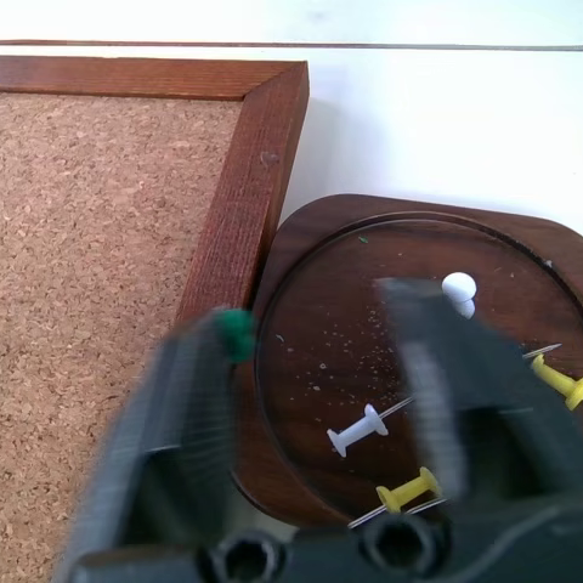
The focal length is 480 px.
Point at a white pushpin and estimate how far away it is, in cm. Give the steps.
Pixel: (360, 431)
Edges: (331, 444), (379, 417)
Size in pixels = √((379 − 331)² + (444 − 417)²) = 55 px
Actual size ≈ 1.3 cm
Distance from the camera = focal length × actual size ÷ size in pixels = 480 × 1.3 ÷ 55 = 11.3 cm
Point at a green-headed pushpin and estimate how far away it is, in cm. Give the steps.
Pixel: (233, 333)
Edges: (230, 308), (248, 358)
Size in pixels = √((248 − 230)² + (358 − 308)²) = 53 px
Actual size ≈ 1.4 cm
Distance from the camera = focal length × actual size ÷ size in pixels = 480 × 1.4 ÷ 53 = 12.7 cm
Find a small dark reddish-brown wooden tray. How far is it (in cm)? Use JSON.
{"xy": [565, 261], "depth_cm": 12.6}
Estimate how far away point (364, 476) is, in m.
0.11
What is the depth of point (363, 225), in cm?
13.6
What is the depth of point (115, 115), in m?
0.17
